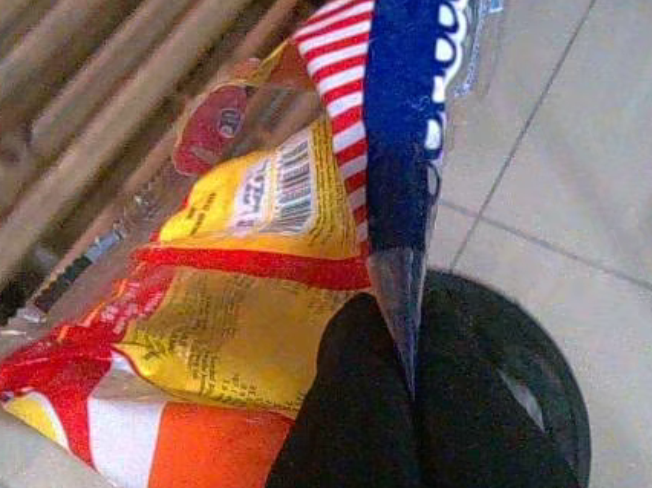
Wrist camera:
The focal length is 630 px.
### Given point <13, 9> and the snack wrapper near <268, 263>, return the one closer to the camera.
The snack wrapper near <268, 263>.

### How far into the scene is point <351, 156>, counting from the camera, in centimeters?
8.8 cm.

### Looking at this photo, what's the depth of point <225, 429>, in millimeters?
107 mm.

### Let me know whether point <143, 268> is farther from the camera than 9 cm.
Yep.

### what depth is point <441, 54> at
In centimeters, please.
9.0 cm.

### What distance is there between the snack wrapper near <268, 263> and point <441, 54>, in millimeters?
66 mm.

